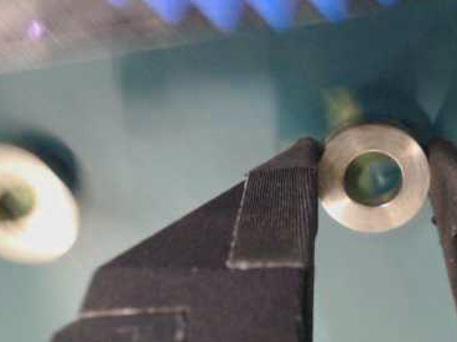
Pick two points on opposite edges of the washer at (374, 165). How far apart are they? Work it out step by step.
Physical size ≈ 2.3 cm
Opposite edges: (374, 124), (374, 232)
Apparent size = 232 - 124 = 108 px
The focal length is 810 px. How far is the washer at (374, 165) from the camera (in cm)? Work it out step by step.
Depth = focal length · physical size / apparent size = 810 · 2.3 / 108 = 17.2 cm
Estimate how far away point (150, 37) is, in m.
0.169
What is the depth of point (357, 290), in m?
0.191
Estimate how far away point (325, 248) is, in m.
0.187
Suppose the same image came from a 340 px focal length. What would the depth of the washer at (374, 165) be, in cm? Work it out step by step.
Depth = focal length · physical size / apparent size = 340 · 2.3 / 108 = 7.2 cm
